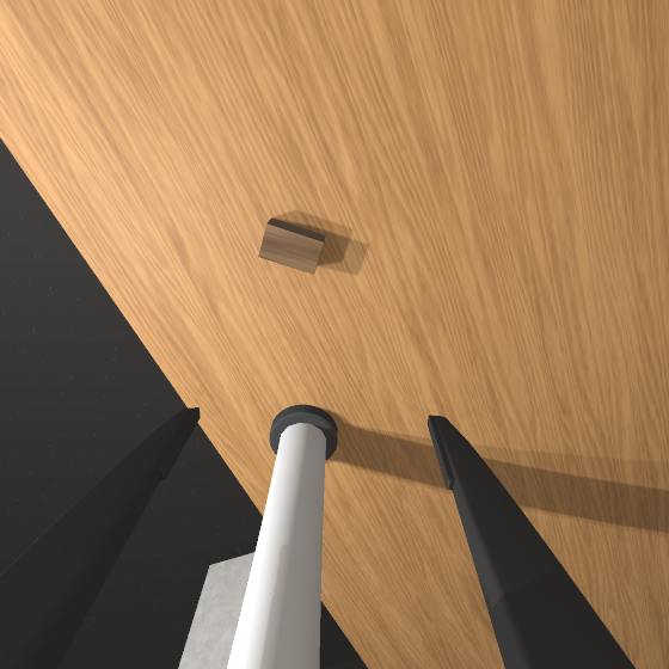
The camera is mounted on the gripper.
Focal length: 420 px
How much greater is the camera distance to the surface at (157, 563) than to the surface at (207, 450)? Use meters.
about 0.282 metres
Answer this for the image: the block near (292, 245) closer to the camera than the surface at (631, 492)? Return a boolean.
true
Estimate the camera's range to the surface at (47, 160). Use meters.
about 0.420 metres
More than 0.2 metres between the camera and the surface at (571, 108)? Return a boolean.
true
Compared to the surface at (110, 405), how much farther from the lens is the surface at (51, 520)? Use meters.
about 0.257 metres
